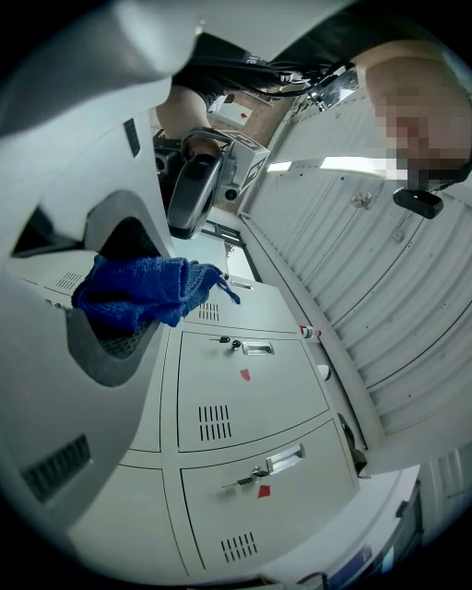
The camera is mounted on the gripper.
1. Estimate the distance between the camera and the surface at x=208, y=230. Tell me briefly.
Approximately 315 cm.
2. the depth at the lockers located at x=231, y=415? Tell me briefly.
Maybe 24 cm.
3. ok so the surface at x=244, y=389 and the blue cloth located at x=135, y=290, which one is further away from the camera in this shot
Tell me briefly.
the surface at x=244, y=389
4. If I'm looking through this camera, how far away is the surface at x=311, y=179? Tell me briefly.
Somewhere near 194 cm.
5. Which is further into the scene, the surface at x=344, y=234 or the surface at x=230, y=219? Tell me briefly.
Probably the surface at x=230, y=219.
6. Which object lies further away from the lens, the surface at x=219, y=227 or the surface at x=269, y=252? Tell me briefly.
The surface at x=219, y=227 is the farther one.
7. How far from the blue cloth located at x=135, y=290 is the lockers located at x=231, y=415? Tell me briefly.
Around 31 cm, point to point.
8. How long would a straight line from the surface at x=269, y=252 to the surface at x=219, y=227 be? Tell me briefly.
Around 199 cm.
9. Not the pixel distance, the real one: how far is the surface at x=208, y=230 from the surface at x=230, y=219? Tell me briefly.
About 98 cm.
